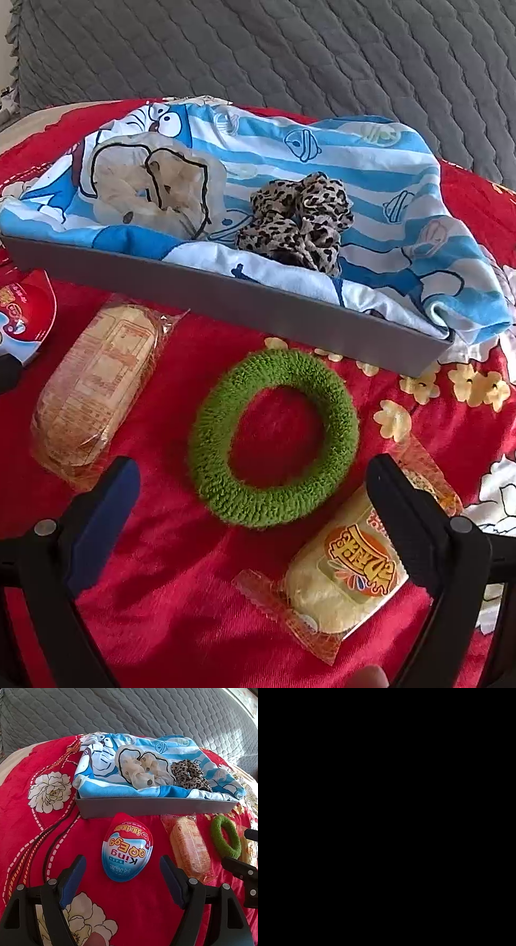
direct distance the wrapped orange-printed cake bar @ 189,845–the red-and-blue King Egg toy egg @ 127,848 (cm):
7
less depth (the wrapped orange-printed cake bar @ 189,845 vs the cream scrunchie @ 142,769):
wrapped orange-printed cake bar
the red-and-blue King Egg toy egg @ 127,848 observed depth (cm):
11
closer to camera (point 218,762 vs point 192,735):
point 218,762
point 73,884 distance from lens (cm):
8
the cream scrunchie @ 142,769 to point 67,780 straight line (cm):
14
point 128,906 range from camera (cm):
10
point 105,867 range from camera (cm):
11
